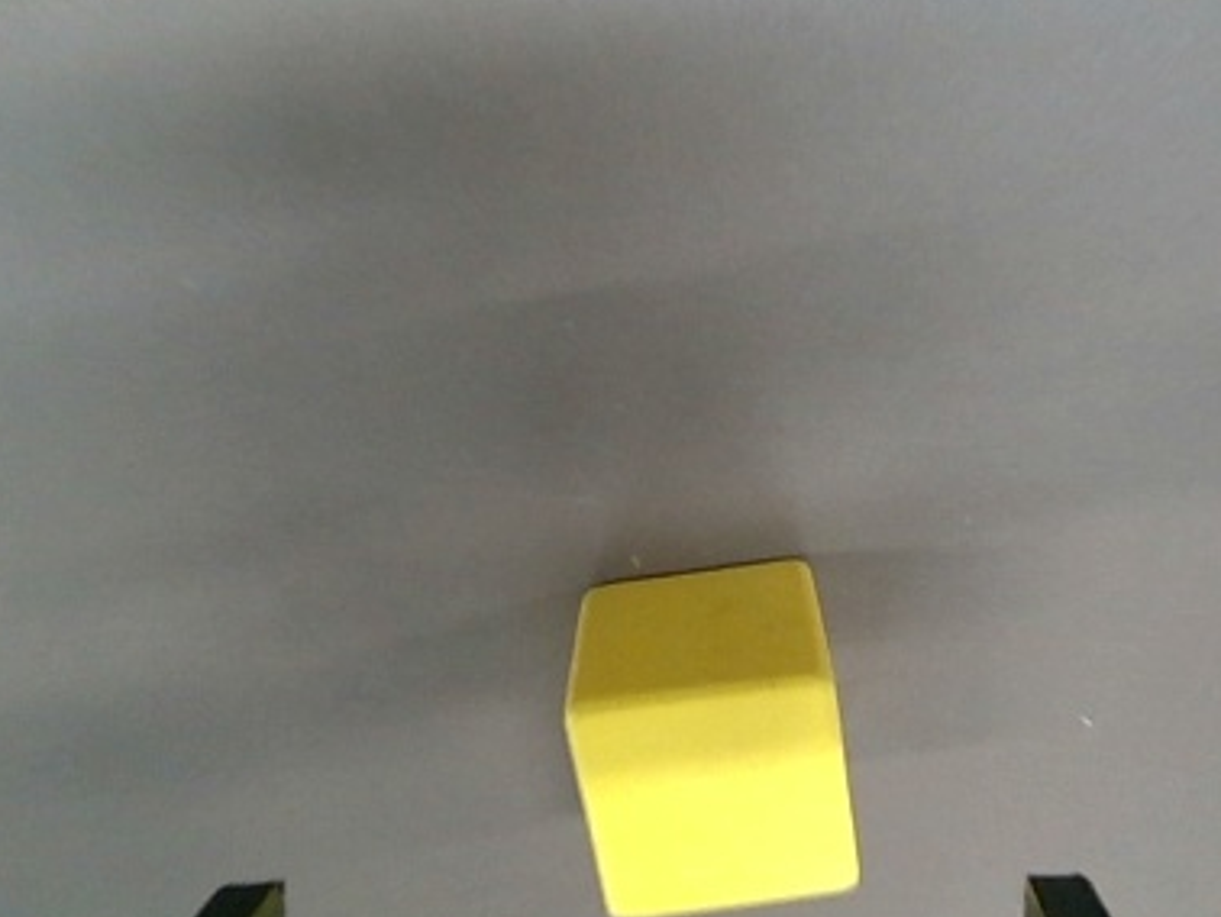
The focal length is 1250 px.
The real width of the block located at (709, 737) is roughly 2 in.
